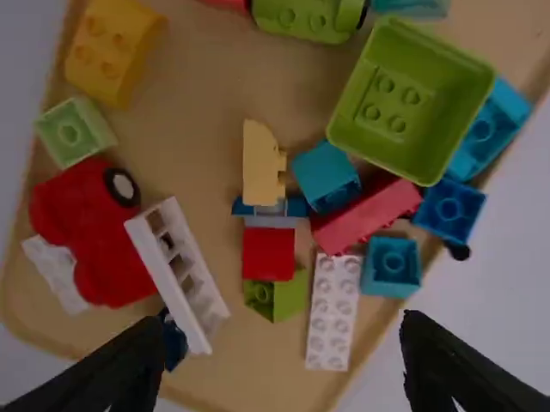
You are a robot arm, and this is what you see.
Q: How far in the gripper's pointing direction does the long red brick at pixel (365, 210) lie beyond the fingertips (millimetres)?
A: 106 millimetres
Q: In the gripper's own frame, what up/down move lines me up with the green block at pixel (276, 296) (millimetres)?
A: Down: 75 millimetres
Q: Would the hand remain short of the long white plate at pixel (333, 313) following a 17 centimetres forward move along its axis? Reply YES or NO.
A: NO
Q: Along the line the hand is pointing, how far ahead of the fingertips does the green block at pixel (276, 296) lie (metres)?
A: 0.102 metres
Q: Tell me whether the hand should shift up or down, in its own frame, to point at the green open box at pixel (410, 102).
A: Up
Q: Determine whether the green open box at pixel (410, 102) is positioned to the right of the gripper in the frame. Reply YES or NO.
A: YES
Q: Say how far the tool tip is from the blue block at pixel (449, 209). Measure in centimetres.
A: 14.8 centimetres
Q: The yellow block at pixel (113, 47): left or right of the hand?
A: Left
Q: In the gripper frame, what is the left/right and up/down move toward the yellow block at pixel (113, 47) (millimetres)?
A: Left: 97 millimetres, then up: 72 millimetres
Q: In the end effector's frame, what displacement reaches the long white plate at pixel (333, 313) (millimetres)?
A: Right: 36 millimetres, then down: 101 millimetres, then forward: 113 millimetres
